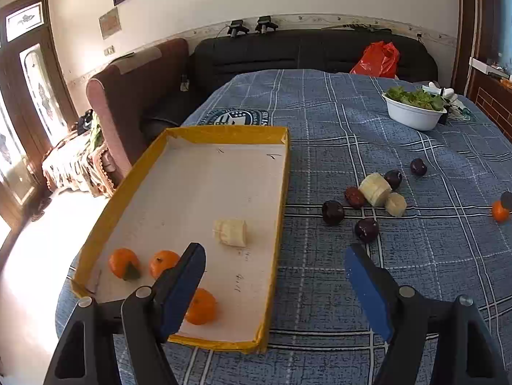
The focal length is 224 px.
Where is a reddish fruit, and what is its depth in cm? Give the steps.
Pixel: (353, 196)
Endpoints: (347, 187), (361, 208)
Size in the image = √((361 − 347)² + (208 − 187)²) = 25 px
Physical size ≈ 3.2 cm
Depth = focal length × physical size ÷ size in the image = 224 × 3.2 ÷ 25 = 28.7 cm
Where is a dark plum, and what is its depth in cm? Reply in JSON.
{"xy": [366, 229], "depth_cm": 23.0}
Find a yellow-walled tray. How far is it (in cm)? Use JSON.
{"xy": [282, 195], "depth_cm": 24.4}
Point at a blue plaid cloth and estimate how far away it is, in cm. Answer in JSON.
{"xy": [349, 359], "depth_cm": 14.3}
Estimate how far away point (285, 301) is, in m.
0.197
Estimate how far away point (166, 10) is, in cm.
134.7
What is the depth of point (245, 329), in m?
0.174
